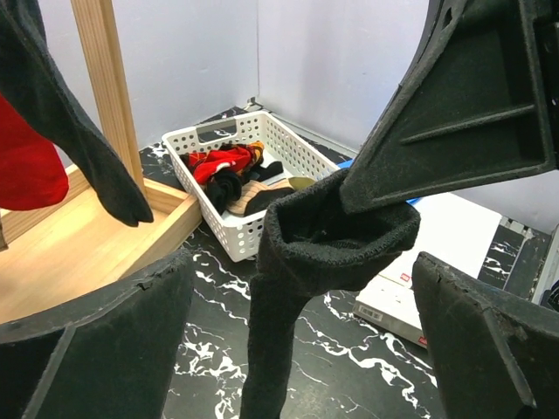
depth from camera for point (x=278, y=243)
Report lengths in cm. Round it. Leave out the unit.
14
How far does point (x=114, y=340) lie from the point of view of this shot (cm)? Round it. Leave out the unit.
9
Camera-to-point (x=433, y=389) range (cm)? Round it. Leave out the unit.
43
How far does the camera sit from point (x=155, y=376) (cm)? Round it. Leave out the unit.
11
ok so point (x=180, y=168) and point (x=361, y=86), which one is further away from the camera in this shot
point (x=361, y=86)
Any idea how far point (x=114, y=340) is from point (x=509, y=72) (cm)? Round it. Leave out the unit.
15
